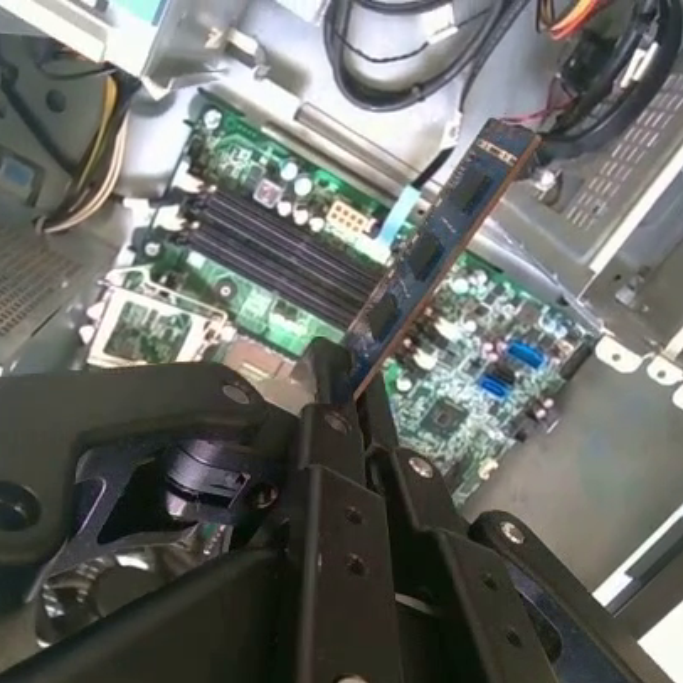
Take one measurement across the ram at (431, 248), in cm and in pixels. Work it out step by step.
Real size ≈ 5.8 cm
Edges: (355, 354), (520, 126)
Apparent size = √((520 - 355)² + (354 - 126)²) = 281 px
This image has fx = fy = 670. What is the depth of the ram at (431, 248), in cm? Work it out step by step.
Depth = focal length · real size / apparent size = 670 · 5.8 / 281 = 13.8 cm
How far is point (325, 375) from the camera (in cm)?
14.3
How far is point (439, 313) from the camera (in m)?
0.357
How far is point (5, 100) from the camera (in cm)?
32.4
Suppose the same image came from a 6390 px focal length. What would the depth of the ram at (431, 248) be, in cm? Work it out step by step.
Depth = focal length · real size / apparent size = 6390 · 5.8 / 281 = 131.9 cm
